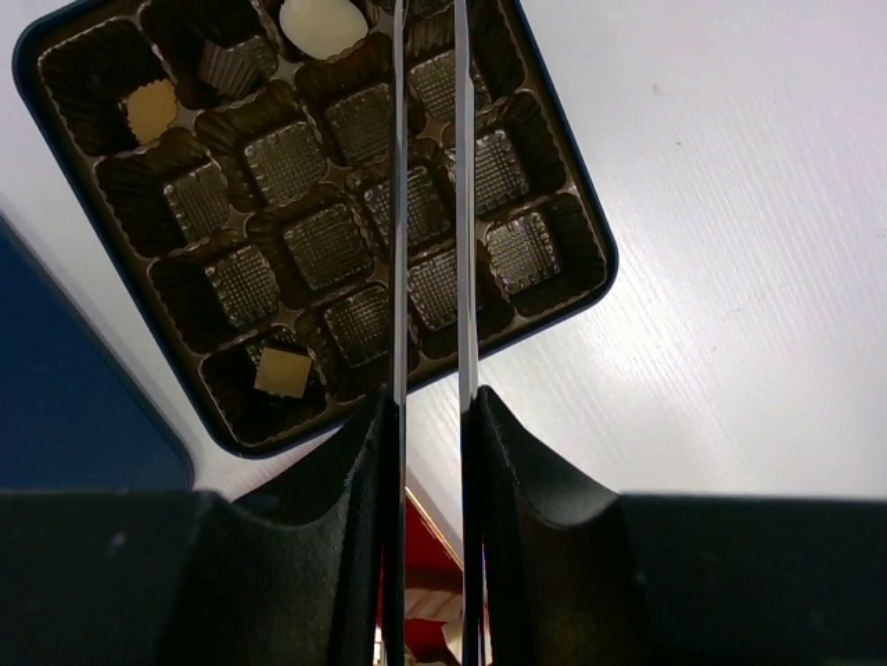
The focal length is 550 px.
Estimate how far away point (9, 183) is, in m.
0.254
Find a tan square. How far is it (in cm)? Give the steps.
Location: (284, 371)
Opposite edges: (259, 368), (308, 379)
Size in the image = √((308 - 259)² + (379 - 368)²) = 50 px
Physical size ≈ 2.3 cm
Depth = focal length × physical size / size in the image = 550 × 2.3 / 50 = 25.3 cm
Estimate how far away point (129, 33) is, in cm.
20.0
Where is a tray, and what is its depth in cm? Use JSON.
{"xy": [241, 225], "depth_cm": 22.8}
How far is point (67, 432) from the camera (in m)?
0.272
